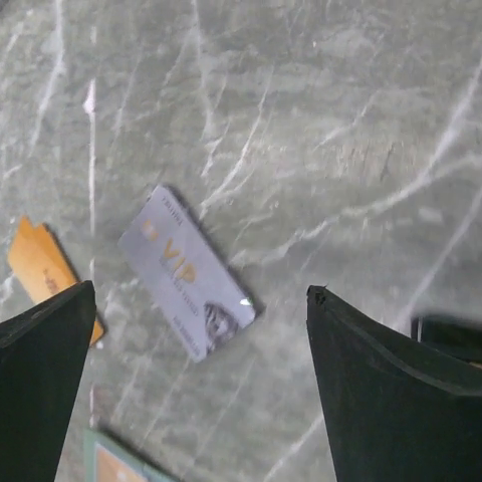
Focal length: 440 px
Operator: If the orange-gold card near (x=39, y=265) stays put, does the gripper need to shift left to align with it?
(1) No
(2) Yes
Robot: (2)
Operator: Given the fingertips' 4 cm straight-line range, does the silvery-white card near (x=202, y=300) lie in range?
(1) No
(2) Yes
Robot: (1)
